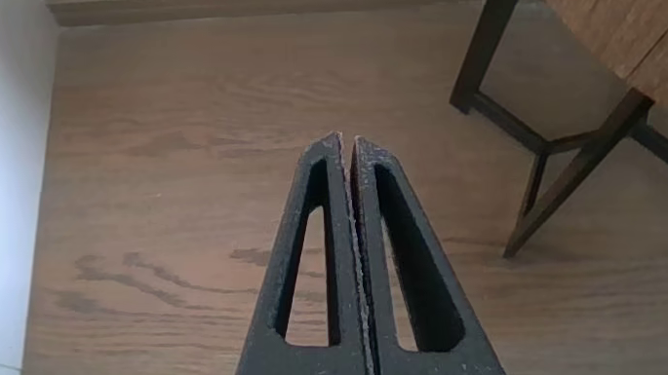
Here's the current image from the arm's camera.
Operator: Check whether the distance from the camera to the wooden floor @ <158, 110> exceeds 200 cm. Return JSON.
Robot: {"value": false}
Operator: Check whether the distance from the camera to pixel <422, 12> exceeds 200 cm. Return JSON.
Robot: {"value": false}
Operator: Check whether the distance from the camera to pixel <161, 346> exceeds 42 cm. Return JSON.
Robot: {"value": true}
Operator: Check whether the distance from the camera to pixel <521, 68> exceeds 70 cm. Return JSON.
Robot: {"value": true}
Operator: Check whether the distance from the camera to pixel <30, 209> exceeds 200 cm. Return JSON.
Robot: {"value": false}
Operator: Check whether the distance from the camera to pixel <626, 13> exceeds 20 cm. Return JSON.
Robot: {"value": true}
